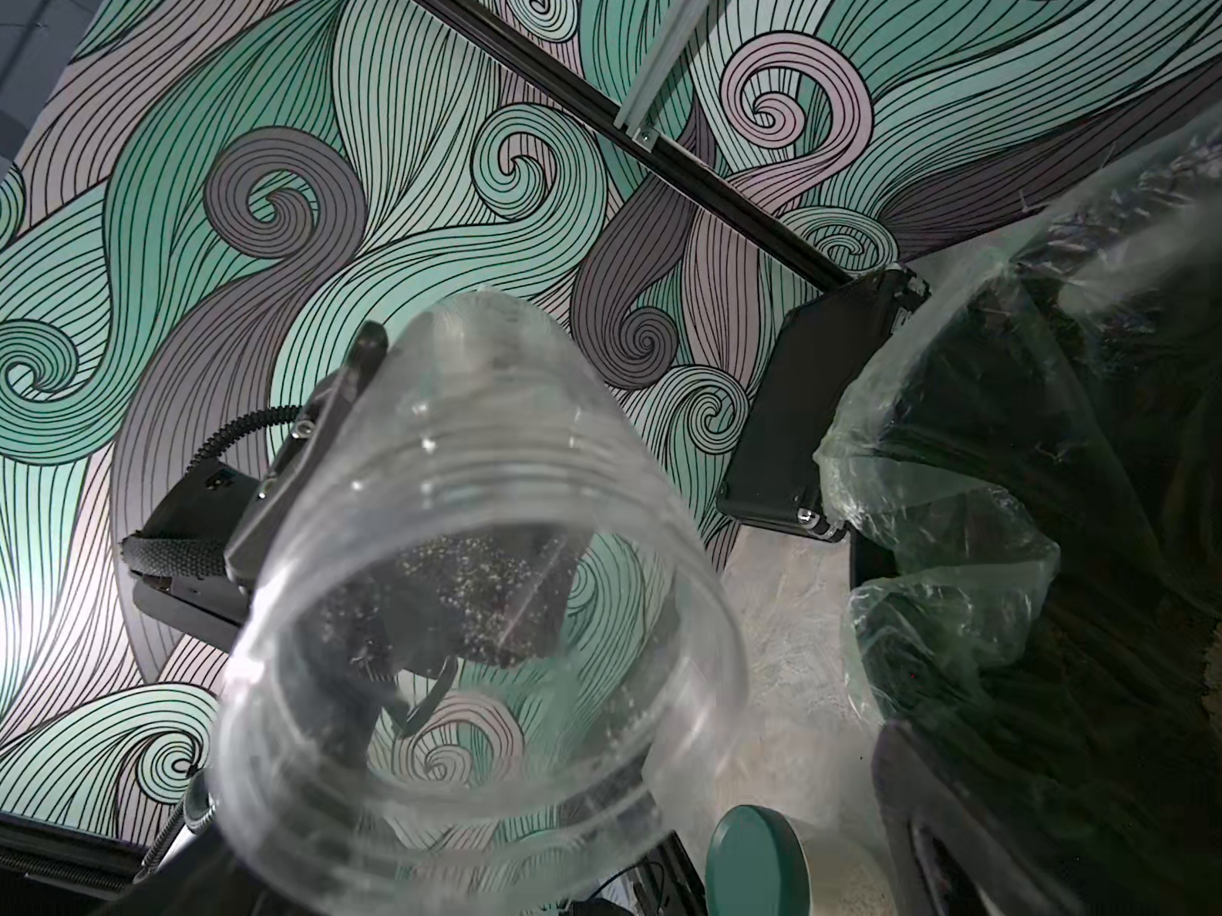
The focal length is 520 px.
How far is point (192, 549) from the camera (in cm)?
21.8
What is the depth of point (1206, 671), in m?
0.26
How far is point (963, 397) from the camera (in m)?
0.20
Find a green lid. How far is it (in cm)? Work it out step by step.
Location: (754, 860)
Edge pixels: (706, 860), (804, 860)
Size in pixels = 804 - 706 = 98 px
Real size: about 6.9 cm
Depth = focal length * real size / size in pixels = 520 * 6.9 / 98 = 36.6 cm
